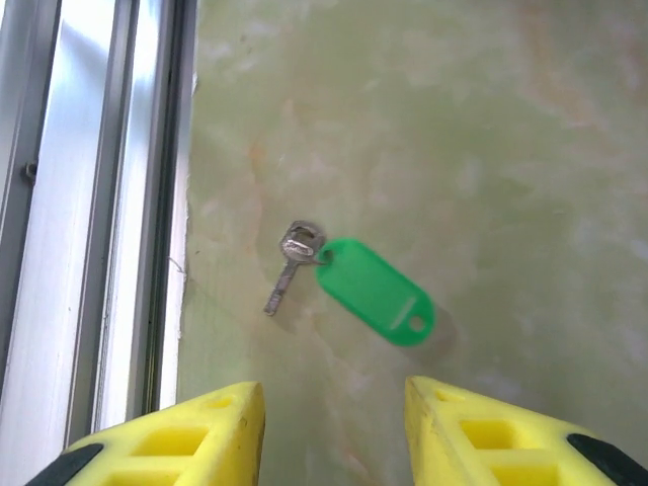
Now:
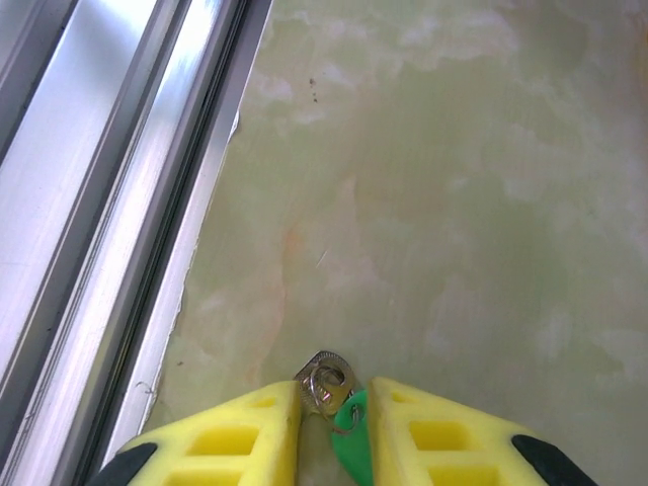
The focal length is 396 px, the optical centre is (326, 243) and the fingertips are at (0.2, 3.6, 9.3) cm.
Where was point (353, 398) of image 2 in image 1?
[325, 247]
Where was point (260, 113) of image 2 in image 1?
[211, 70]
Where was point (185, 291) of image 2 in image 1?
[189, 203]
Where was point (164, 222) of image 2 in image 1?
[163, 164]
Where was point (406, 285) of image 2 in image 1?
[347, 165]
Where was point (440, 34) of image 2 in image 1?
out of view
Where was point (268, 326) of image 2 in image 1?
[253, 214]
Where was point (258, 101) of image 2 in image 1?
[207, 61]
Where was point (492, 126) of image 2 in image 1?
[390, 35]
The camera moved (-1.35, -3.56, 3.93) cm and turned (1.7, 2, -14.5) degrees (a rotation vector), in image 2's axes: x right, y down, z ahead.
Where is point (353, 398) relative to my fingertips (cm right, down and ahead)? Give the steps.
Match in image 1: (325, 247)
Lens distortion: small
With the camera's turn undone = (325, 247) rotated by (-1.7, -2, 14.5) degrees = (309, 257)
Shift in y = 257 − 398 = -141 px
Pixels from centre = 257 − 243 = 14 px
Depth = (focal length × move down − pixels from centre × move ahead) / shift = (396 × (-3.56) − 14 × 3.93) / (-141) = (-1409.76 − 55.02) / (-141) = -1464.78 / (-141) = 10.4 cm
Right of the camera = (x − centre x) × depth / focal length = (353 − 326) × 10.4 / 396 = 0.7 cm
Down from the camera = (y − centre y) × depth / focal length = (398 − 243) × 10.4 / 396 = 4.1 cm
From the fingertips = (right, down, depth) − fingertips = (0.7, 4.1, 10.4) − (0.2, 3.6, 9.3) = (0.5, 0.5, 1.1) cm
Between the fingers? maybe
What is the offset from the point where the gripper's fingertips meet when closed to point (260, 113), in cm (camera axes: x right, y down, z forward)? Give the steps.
Match in image 1: (211, 70)
Lens distortion: small
With the camera's turn undone = (211, 70) rotated by (-1.7, -2, 14.5) degrees = (243, 58)
Shift in y = 58 − 113 = -55 px
Pixels from centre = 58 − 243 = -185 px
Depth = (focal length × move down − pixels from centre × move ahead) / shift = (396 × (-3.56) − (-185) × 3.93) / (-55) = (-1409.76 − (-727.05)) / (-55) = -682.71 / (-55) = 12.4 cm
Right of the camera = (x − centre x) × depth / focal length = (260 − 326) × 12.4 / 396 = -2.1 cm
Down from the camera = (y − centre y) × depth / focal length = (113 − 243) × 12.4 / 396 = -4.1 cm
From the fingertips = (right, down, depth) − fingertips = (-2.1, -4.1, 12.4) − (0.2, 3.6, 9.3) = (-2.3, -7.7, 3.1) cm
Between the fingers? no
